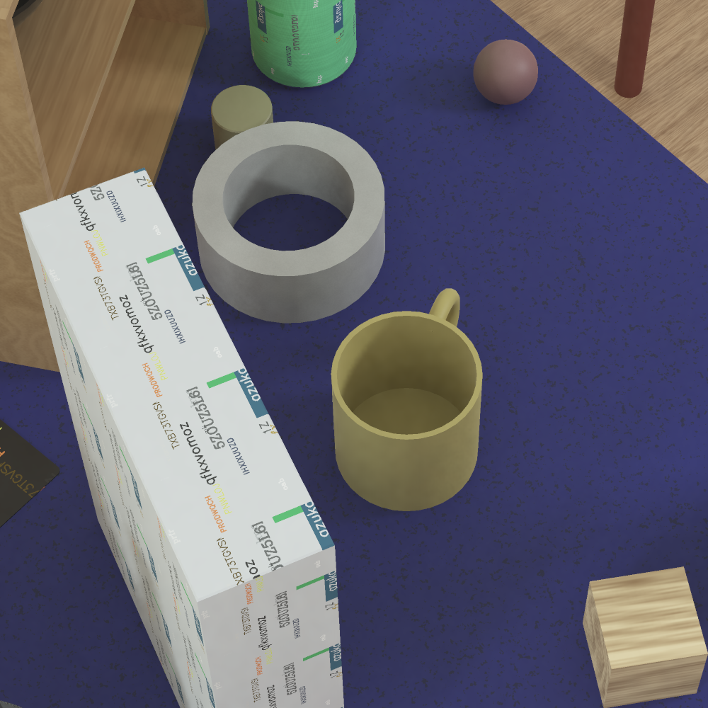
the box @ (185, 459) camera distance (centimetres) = 86
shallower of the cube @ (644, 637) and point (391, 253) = cube @ (644, 637)
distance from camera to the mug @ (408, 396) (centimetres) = 120
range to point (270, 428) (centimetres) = 86
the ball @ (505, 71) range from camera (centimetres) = 128
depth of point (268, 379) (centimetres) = 121
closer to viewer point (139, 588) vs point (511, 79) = point (139, 588)
